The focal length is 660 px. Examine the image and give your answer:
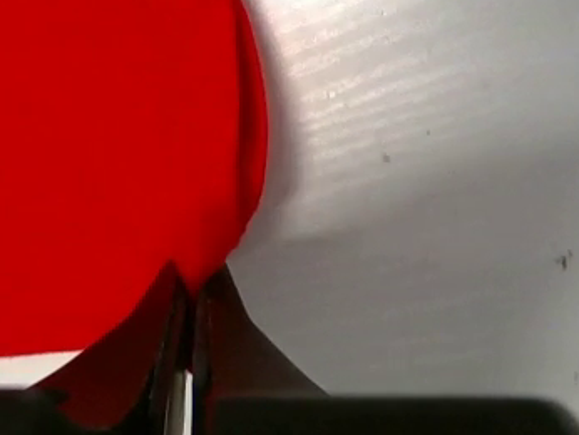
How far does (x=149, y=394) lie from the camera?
0.076 metres

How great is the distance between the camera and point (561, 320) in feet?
0.465

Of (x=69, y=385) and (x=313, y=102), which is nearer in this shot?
(x=69, y=385)

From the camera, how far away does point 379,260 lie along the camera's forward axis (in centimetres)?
14.5

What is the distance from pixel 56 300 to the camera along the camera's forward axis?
0.164 metres

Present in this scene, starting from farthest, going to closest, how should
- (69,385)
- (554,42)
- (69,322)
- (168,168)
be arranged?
(69,322) > (168,168) > (554,42) > (69,385)

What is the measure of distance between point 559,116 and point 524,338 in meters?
0.049

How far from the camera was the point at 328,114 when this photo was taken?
0.135m

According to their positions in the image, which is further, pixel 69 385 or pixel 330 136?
pixel 330 136

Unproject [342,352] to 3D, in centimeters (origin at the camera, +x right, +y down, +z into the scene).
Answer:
(1.2, 3.2, 15.6)

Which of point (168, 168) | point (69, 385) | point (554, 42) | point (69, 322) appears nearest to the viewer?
point (69, 385)

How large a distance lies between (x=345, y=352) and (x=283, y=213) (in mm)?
37

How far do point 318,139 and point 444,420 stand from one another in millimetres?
107

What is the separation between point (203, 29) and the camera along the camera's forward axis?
0.129 meters

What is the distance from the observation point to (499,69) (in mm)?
125

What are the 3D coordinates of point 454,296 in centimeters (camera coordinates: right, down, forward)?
(3.5, 1.7, 14.5)

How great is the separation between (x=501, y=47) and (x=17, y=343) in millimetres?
140

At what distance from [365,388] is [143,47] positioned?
9.4cm

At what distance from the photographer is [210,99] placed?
13.4 centimetres

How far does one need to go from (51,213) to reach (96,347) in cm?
7.1

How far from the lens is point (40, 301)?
0.165m

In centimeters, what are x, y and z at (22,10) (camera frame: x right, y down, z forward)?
(-5.7, -4.5, 13.5)

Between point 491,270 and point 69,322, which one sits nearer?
point 491,270
